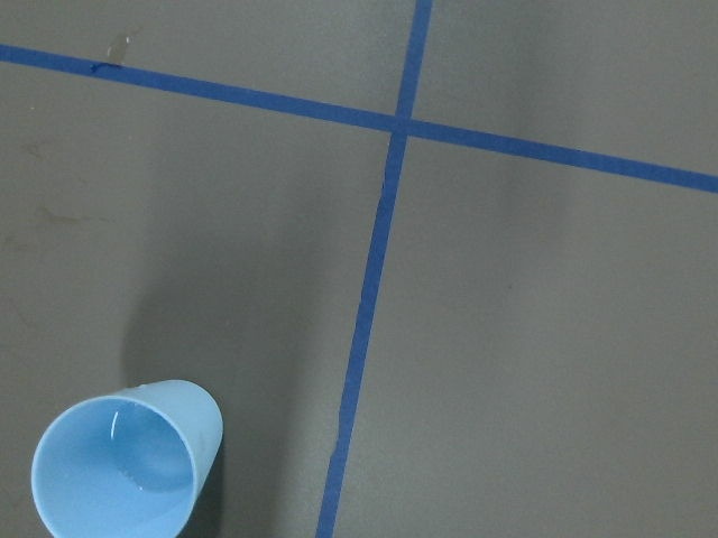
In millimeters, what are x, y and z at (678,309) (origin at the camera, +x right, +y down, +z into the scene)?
(200, 27, 323)

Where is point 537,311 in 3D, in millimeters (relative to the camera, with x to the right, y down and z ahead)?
(112, 27, 323)

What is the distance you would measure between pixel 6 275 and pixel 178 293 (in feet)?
0.36

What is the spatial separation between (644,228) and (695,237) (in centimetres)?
3.2

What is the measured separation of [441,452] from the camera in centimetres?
32.4

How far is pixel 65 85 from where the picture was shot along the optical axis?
1.057 feet

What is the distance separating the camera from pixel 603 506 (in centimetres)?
32.4

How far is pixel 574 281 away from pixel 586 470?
11.8cm

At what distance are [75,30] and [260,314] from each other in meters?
0.21

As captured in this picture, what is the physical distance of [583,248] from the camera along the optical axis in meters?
0.32

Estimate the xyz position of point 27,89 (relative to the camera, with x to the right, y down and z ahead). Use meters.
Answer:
(-0.207, -0.111, 0.322)

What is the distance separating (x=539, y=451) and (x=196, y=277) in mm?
240

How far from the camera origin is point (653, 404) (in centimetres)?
32.4

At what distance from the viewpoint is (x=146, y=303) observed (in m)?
0.32

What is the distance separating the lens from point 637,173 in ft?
1.06

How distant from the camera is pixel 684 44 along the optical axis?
0.32 metres

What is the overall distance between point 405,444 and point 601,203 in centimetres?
19.4

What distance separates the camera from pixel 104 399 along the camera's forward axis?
24.9cm
